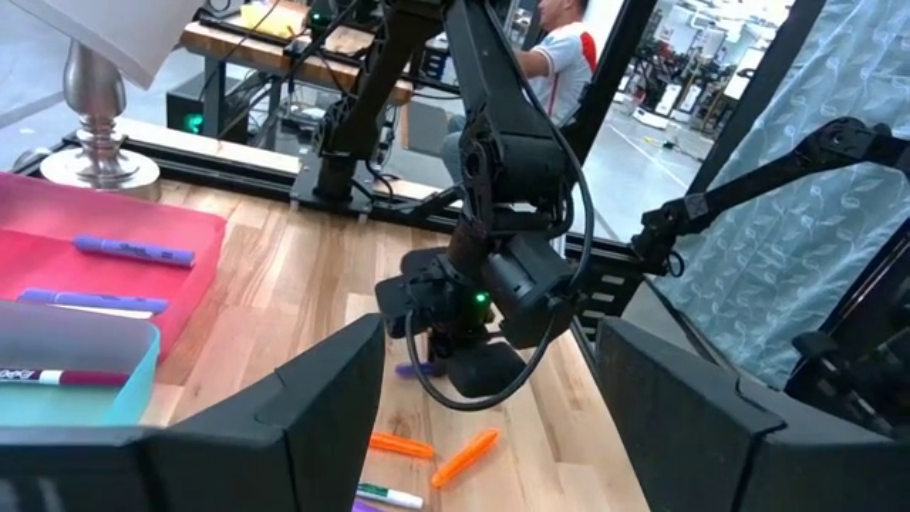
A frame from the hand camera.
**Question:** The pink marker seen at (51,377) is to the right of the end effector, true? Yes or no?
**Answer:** no

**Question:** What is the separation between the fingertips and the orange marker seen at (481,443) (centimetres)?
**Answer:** 37 cm

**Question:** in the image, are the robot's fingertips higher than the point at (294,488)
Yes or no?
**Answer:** yes

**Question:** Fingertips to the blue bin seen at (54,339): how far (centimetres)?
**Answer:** 43 cm

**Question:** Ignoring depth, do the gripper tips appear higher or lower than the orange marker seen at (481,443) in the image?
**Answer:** higher

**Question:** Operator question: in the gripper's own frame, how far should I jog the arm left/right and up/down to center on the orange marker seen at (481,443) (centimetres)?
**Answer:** right by 1 cm; down by 26 cm

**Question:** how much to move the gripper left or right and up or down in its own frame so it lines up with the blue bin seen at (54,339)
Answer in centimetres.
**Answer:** left by 34 cm; down by 13 cm

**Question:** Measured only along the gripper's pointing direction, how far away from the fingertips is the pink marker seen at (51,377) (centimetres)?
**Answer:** 22 cm

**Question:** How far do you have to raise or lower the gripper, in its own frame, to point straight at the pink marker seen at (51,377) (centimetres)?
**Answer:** down by 16 cm

